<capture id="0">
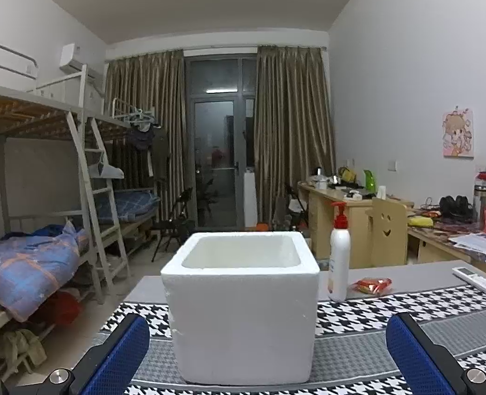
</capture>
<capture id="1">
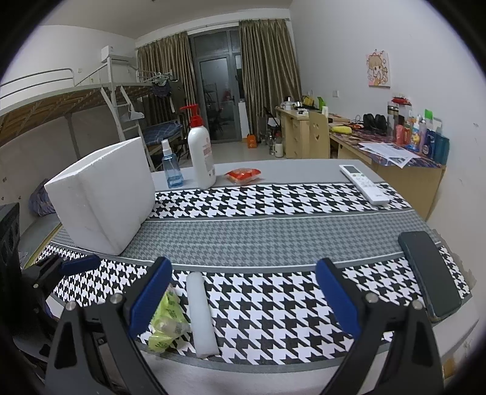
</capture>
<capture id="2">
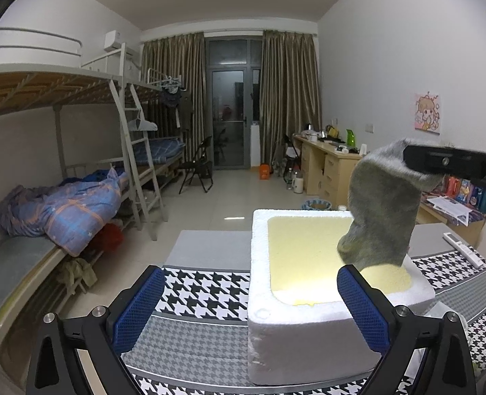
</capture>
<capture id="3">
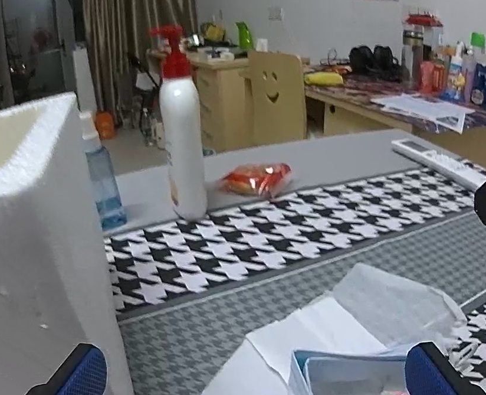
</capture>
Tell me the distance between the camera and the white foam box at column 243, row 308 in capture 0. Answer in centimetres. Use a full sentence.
In camera coordinates, the white foam box at column 243, row 308 in capture 0 has a depth of 29 cm.
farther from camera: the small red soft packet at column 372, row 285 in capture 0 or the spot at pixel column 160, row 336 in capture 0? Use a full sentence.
From the camera's viewpoint, the farther of the small red soft packet at column 372, row 285 in capture 0 and the spot at pixel column 160, row 336 in capture 0 is the small red soft packet at column 372, row 285 in capture 0.
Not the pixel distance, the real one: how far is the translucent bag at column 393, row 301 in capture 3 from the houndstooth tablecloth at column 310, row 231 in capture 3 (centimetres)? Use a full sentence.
The distance of the translucent bag at column 393, row 301 in capture 3 from the houndstooth tablecloth at column 310, row 231 in capture 3 is about 12 cm.
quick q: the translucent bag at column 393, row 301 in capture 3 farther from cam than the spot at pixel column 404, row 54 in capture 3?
No
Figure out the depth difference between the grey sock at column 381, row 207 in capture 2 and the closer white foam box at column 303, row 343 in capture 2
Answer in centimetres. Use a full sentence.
The depth of the grey sock at column 381, row 207 in capture 2 exceeds that of the white foam box at column 303, row 343 in capture 2 by 2 cm.
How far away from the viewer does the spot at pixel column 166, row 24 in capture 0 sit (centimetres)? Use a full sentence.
Looking through the camera, the spot at pixel column 166, row 24 in capture 0 is about 354 cm away.
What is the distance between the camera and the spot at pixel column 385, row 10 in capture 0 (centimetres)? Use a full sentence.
The camera sees the spot at pixel column 385, row 10 in capture 0 at a depth of 205 cm.
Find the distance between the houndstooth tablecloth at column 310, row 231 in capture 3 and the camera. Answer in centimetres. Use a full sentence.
Seen from the camera, the houndstooth tablecloth at column 310, row 231 in capture 3 lies at a depth of 36 cm.
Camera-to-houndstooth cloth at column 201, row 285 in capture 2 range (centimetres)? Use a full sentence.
The houndstooth cloth at column 201, row 285 in capture 2 sits 36 cm from the camera.
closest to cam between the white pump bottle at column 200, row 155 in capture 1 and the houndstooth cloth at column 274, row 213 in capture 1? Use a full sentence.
Checking the white pump bottle at column 200, row 155 in capture 1 against the houndstooth cloth at column 274, row 213 in capture 1, the one with less depth is the houndstooth cloth.
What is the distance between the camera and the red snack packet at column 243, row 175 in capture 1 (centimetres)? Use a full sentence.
Seen from the camera, the red snack packet at column 243, row 175 in capture 1 lies at a depth of 42 cm.
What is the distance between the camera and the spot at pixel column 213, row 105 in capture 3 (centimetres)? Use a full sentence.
Along the camera's viewing axis, the spot at pixel column 213, row 105 in capture 3 is 195 cm out.
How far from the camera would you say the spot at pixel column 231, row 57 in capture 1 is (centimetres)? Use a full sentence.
Seen from the camera, the spot at pixel column 231, row 57 in capture 1 lies at a depth of 292 cm.
